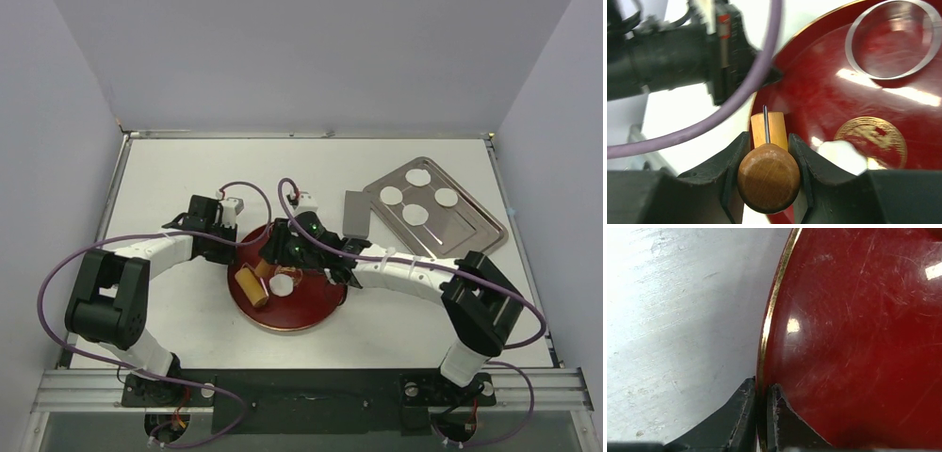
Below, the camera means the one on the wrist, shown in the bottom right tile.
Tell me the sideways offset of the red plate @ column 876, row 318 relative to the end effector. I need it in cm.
Right 5.4 centimeters

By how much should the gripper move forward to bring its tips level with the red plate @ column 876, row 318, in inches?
1.1 inches

